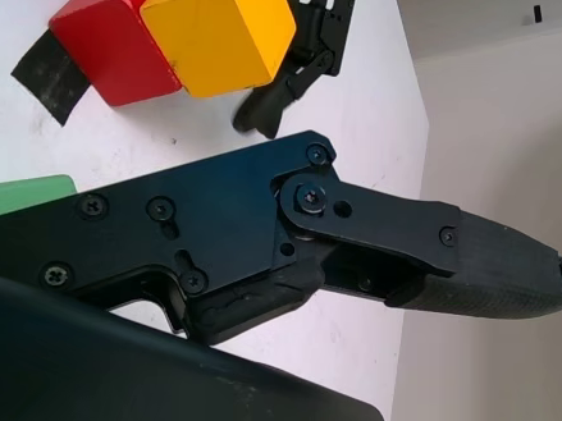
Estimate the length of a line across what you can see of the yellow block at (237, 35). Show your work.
Physical size ≈ 6.6 cm
Edges: (152, 35), (292, 35)
Size in the image = 292 − 152 = 140 px
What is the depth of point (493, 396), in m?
0.709
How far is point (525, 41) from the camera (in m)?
1.069
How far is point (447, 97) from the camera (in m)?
1.035
